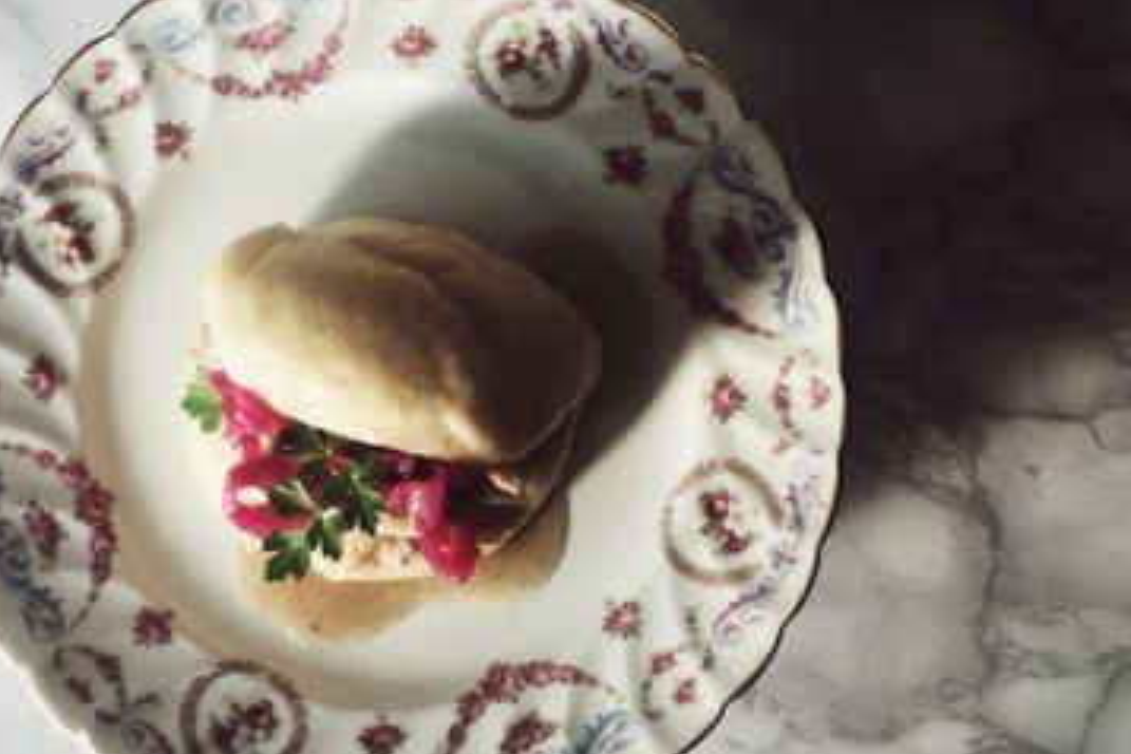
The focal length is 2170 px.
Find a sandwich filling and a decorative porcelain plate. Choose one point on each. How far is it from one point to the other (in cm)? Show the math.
Sandwich filling: at (334, 486), depth ≈ 46.4 cm
Decorative porcelain plate: at (486, 166), depth ≈ 50.0 cm
Difference in the image plane ≈ 8.0 cm
Depth difference = 50.0 - 46.4 = 3.6 cm
Straight-line distance = sqrt(difference in the image plane^2 + depth difference^2) = sqrt(8.0^2 + 3.6^2) = 8.8 cm
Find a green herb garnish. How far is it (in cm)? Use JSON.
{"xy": [321, 498], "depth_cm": 46.4}
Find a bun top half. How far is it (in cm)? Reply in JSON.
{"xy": [400, 337], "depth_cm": 46.2}
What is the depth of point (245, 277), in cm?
47.1
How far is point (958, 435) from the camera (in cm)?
50.5
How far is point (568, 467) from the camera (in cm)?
49.9
